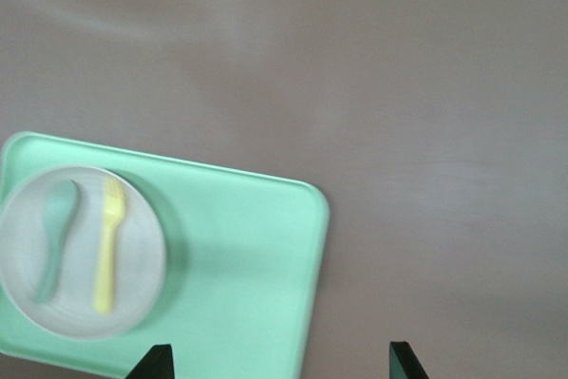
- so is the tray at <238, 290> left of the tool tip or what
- yes
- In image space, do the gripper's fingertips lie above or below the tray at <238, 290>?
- below
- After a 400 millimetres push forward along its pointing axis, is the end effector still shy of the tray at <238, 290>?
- no
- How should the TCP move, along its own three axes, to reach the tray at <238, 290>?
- 64 millimetres left / 55 millimetres down / 251 millimetres forward
